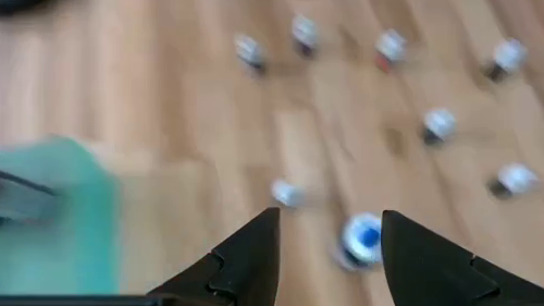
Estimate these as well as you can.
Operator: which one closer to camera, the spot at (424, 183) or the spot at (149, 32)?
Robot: The spot at (424, 183).
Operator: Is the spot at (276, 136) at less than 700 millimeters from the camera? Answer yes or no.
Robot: Yes.
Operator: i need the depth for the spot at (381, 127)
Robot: 343 millimeters.
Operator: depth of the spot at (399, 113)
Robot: 347 millimeters.
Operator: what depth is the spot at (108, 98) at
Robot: 390 millimeters.
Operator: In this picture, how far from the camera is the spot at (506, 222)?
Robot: 296 millimeters.
